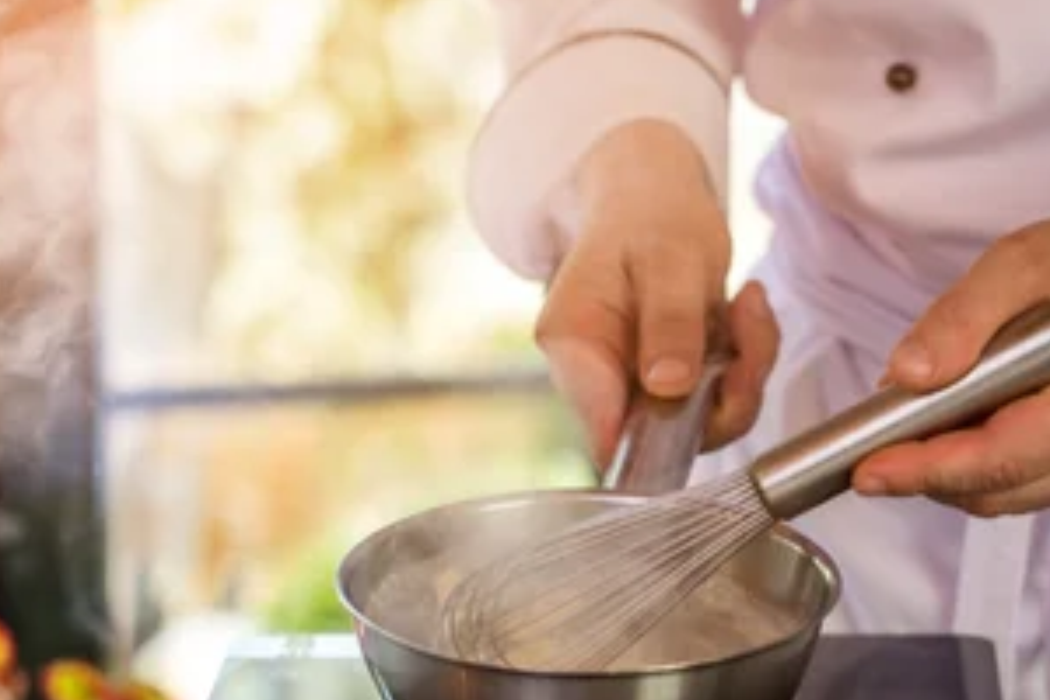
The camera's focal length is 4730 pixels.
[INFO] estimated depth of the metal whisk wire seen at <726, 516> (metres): 1.62
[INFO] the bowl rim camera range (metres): 1.54
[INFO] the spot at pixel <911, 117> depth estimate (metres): 1.96
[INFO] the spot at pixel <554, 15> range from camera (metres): 2.04
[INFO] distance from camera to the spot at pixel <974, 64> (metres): 1.94
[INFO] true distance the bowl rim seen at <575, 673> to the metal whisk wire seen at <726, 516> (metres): 0.11
